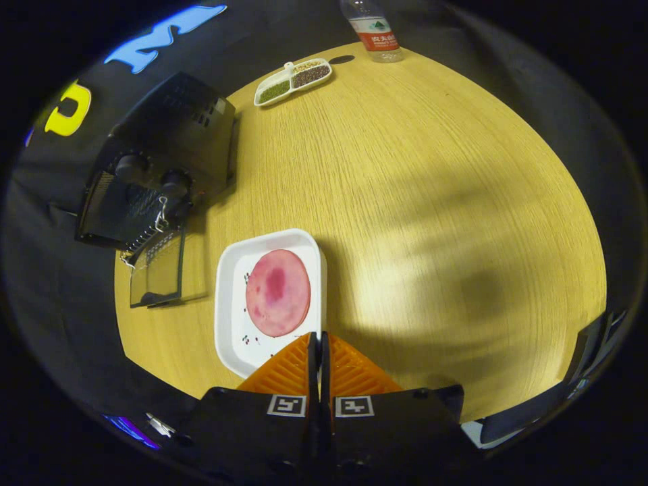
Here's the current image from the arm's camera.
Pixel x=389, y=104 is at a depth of 20.5 cm.
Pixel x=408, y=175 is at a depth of 17.7 cm.
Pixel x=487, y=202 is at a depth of 14.0 cm.
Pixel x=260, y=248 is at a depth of 19.9 cm.
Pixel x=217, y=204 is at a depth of 28.0 cm.
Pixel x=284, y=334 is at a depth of 16.4 cm.
